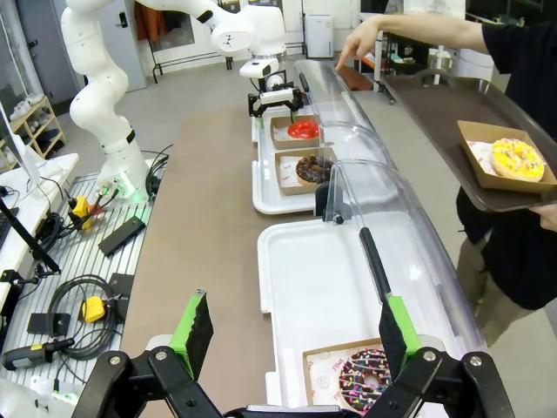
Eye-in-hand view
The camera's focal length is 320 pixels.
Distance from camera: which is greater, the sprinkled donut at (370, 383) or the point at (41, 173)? point at (41, 173)
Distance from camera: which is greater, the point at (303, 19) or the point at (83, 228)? point at (303, 19)
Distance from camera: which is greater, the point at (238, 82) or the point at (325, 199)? point at (238, 82)
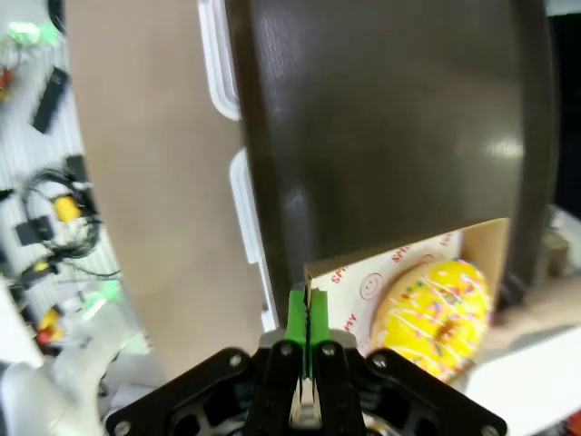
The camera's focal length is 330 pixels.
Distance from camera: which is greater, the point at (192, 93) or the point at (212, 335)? point at (212, 335)
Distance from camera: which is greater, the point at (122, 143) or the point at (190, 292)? point at (190, 292)
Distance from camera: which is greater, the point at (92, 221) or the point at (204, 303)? point at (92, 221)
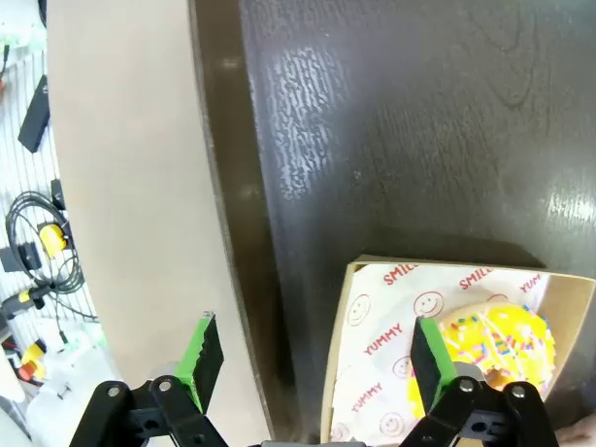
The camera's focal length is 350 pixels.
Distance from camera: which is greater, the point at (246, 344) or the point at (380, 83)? point at (246, 344)
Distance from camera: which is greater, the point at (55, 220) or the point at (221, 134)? point at (55, 220)
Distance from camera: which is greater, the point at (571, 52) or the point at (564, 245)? point at (564, 245)
